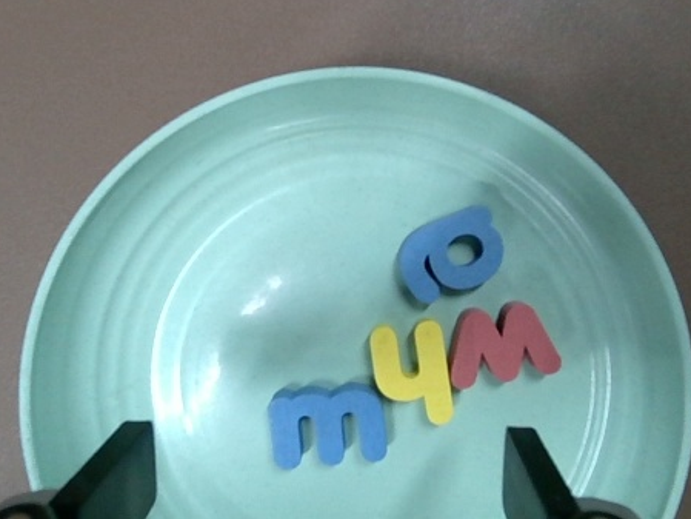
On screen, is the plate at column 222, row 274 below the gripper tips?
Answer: no
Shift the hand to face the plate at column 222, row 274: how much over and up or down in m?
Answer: left by 0.038; up by 0.045
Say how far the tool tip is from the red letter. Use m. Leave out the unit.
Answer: 0.070
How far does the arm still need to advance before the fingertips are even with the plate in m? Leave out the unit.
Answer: 0.036
